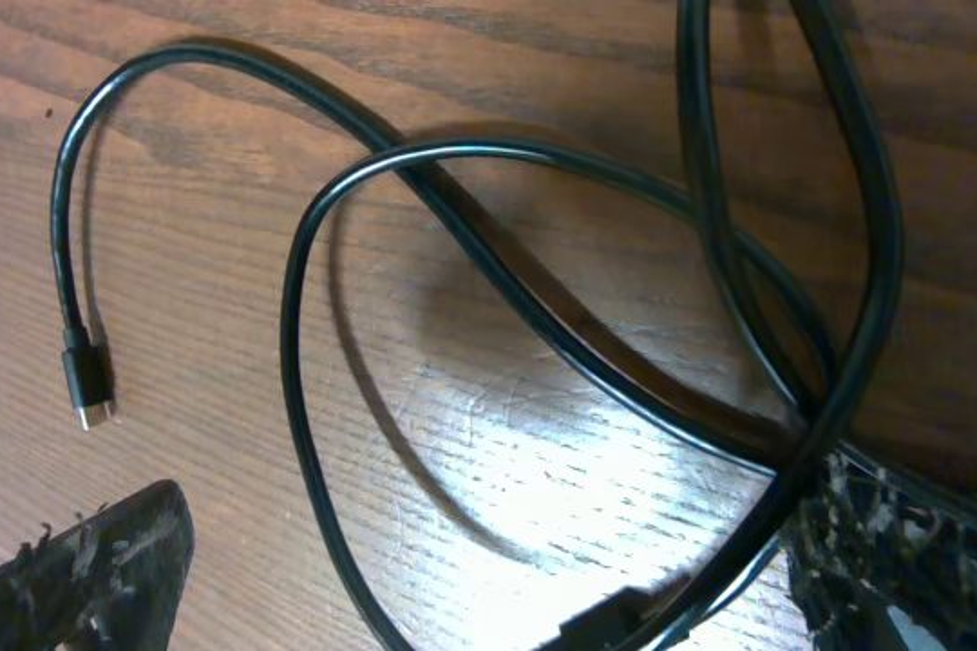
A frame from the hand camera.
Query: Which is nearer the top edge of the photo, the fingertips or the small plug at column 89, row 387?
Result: The small plug at column 89, row 387.
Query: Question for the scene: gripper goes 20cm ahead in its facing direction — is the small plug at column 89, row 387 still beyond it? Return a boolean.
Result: False
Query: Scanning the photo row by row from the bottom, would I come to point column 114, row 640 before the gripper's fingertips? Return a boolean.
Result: True.
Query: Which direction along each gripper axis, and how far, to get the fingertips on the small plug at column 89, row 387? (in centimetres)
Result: 11.7cm left; 2.2cm down; 8.3cm forward.
